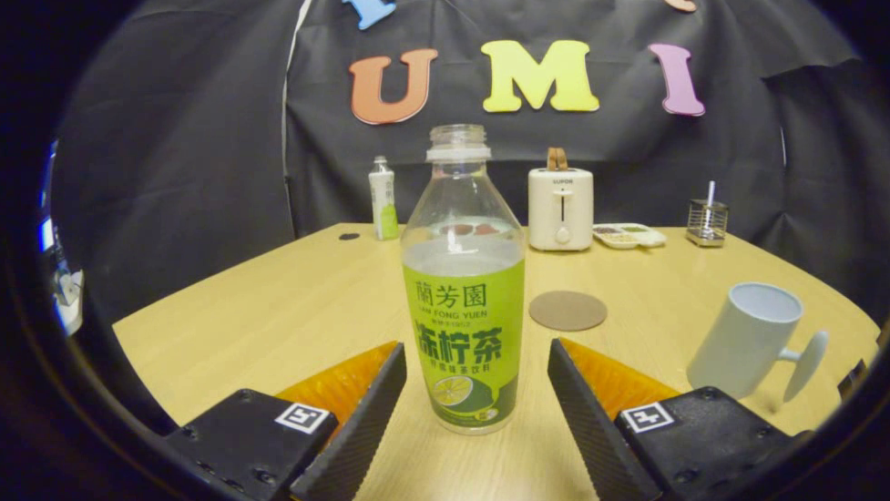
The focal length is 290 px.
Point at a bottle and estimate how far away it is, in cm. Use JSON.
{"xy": [462, 239], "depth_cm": 11.5}
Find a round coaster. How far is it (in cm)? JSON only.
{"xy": [564, 310], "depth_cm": 31.4}
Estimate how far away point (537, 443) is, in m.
0.133
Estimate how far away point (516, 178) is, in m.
0.799
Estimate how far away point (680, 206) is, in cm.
74.4
